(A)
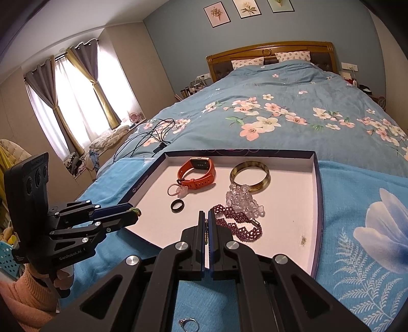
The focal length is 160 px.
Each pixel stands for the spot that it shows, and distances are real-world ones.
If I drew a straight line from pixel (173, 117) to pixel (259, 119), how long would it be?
about 728 mm
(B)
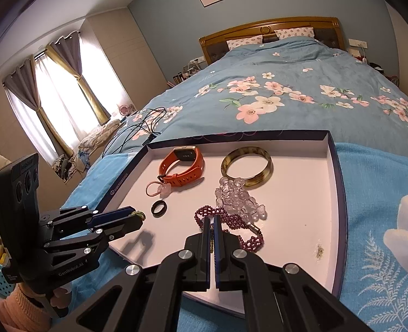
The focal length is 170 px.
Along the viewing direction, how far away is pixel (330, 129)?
about 278 mm
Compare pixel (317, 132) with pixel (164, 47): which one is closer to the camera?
pixel (317, 132)
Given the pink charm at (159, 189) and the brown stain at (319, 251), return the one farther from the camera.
the pink charm
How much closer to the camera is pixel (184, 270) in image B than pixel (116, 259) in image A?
126 mm
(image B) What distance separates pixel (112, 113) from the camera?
about 2270 mm
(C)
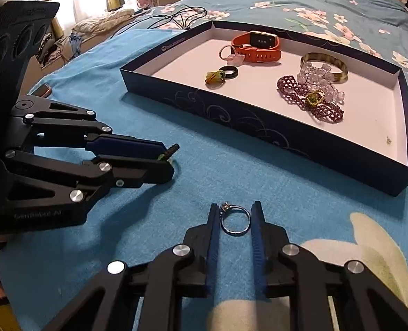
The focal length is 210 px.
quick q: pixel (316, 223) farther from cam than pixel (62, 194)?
yes
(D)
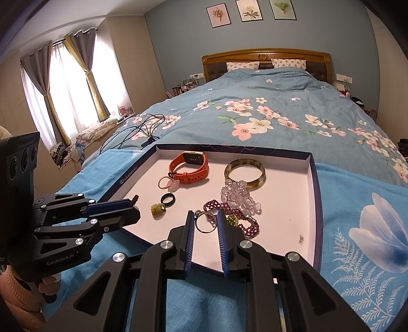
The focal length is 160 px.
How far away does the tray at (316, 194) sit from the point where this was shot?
about 149 mm
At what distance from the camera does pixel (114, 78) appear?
about 1847 mm
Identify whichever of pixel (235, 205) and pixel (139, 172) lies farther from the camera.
pixel (139, 172)
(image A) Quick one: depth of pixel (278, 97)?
about 686 mm
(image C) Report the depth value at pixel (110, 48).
about 378 mm
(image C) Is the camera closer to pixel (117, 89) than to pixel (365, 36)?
yes
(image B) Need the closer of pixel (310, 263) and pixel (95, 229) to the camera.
pixel (310, 263)
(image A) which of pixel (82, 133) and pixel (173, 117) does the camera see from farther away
pixel (82, 133)
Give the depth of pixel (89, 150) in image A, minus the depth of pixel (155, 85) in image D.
-586 mm
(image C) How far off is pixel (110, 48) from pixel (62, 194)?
about 415 mm
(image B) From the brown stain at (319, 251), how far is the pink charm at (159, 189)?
about 196 mm
